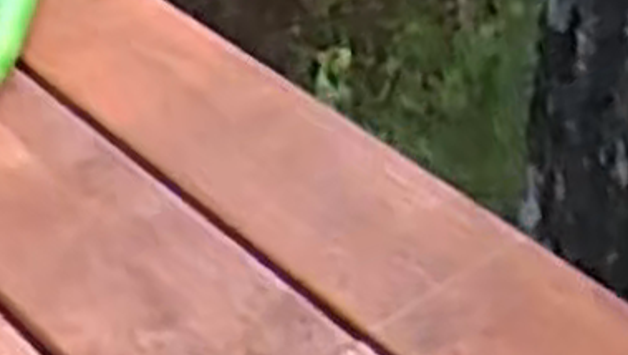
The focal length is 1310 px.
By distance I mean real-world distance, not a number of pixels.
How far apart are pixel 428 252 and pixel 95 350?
0.136 metres

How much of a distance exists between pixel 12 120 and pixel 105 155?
5.3 centimetres

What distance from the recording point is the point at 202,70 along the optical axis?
2.081ft

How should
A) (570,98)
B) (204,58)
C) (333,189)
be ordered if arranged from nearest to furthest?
(333,189) → (204,58) → (570,98)

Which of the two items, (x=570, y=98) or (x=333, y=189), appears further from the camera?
(x=570, y=98)

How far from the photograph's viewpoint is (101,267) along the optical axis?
1.744ft

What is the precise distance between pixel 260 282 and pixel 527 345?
106 millimetres

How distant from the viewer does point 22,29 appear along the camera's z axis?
64.8 cm

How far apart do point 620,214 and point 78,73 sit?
11.91 inches

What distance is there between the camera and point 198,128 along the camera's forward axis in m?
0.598

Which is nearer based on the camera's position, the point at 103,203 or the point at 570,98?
the point at 103,203

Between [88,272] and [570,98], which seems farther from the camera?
[570,98]

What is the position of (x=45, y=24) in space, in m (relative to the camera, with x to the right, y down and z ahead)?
(-0.135, -0.077, 0.662)

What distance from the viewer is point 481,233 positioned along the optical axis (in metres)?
0.533

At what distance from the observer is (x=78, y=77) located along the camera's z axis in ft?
2.092

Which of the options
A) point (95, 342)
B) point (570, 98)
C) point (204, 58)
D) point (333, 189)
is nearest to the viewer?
point (95, 342)

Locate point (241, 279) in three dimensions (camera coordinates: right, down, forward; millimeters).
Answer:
(-29, 40, 518)

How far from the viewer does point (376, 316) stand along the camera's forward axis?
0.498 meters

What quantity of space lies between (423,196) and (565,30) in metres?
0.235

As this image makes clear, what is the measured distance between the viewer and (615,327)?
0.494 meters

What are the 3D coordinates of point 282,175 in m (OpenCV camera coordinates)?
(-0.014, -0.001, 0.569)

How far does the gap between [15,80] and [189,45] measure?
0.282 ft

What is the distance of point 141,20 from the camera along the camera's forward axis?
67.0 centimetres
